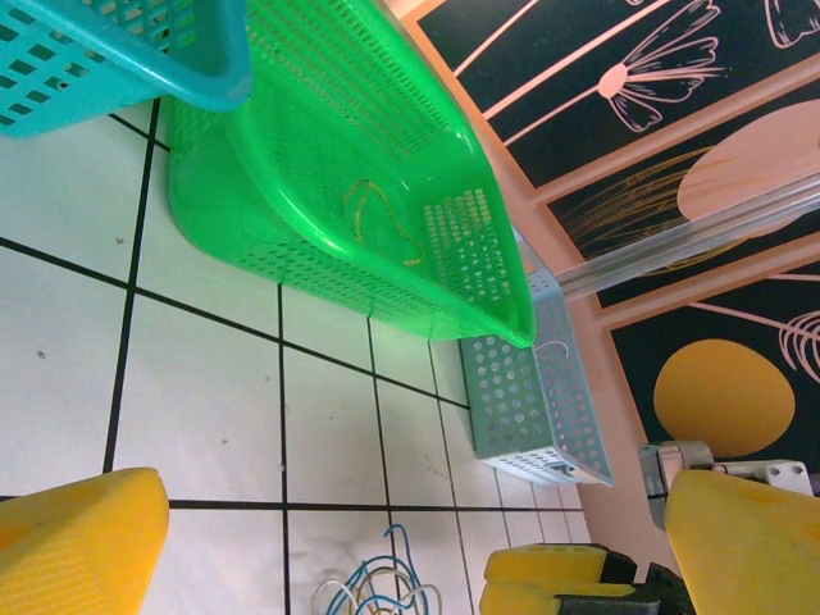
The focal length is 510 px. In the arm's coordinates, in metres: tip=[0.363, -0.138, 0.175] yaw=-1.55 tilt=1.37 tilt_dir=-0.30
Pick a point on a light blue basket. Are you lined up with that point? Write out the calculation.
Light blue basket: pixel (81, 58)
Spot straight below the gripper: left of the picture
Error right in the picture ≈ -0.081 m (measured parallel to the ground, though from here the point appears right of the landing spot)
Error up in the picture ≈ 0.137 m
Picture right, in the arm's axes = (cos(yaw), sin(yaw)) = (cos(-1.55), sin(-1.55)) = (0.021, -1.000)
Picture up, in the arm's axes = (-sin(yaw), cos(yaw)) = (1.000, 0.021)
Move = error right × picture right + error up × picture up = -0.081 × (0.021, -1.000) + 0.137 × (1.000, 0.021) = (0.135, 0.084) m
Target = tip + move = (0.363, -0.138) + (0.135, 0.084) = (0.498, -0.054) m
Distance to move = √(0.135² + 0.084²) = 0.159 m
Lined up (within 0.02 m)? 0.159 ≥ 0.02, so no
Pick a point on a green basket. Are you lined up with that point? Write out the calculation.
Green basket: pixel (346, 186)
Spot straight below the gripper: left of the picture
Error right in the picture ≈ 0.113 m
Error up in the picture ≈ 0.355 m
Picture right, in the arm's axes = (cos(yaw), sin(yaw)) = (cos(-1.55), sin(-1.55)) = (0.021, -1.000)
Picture up, in the arm's axes = (-sin(yaw), cos(yaw)) = (1.000, 0.021)
Move = error right × picture right + error up × picture up = 0.113 × (0.021, -1.000) + 0.355 × (1.000, 0.021) = (0.357, -0.106) m
Target = tip + move = (0.363, -0.138) + (0.357, -0.106) = (0.720, -0.244) m
Distance to move = √(0.357² + (-0.106)²) = 0.372 m
Lined up (within 0.02 m)? 0.372 ≥ 0.02, so no
